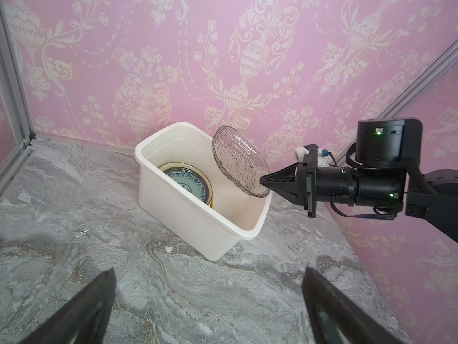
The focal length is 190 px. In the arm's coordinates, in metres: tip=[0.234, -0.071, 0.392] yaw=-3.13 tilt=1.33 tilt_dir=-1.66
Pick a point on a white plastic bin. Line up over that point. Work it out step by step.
White plastic bin: at (182, 220)
Going straight down, the gripper lands: below the image
Error right in the image ≈ 0.056 m
Error up in the image ≈ 0.238 m
Image right, in the arm's axes = (cos(yaw), sin(yaw)) = (cos(-3.13), sin(-3.13)) = (-1.000, -0.012)
Image up, in the arm's axes = (-sin(yaw), cos(yaw)) = (0.012, -1.000)
Move = error right × image right + error up × image up = 0.056 × (-1.000, -0.012) + 0.238 × (0.012, -1.000) = (-0.053, -0.239) m
Goal = tip + move = (0.234, -0.071) + (-0.053, -0.239) = (0.181, -0.310) m
Distance to move = √((-0.053)² + (-0.239)²) = 0.245 m
Lined up before the move (within 0.02 m)? 0.245 ≥ 0.02, so no
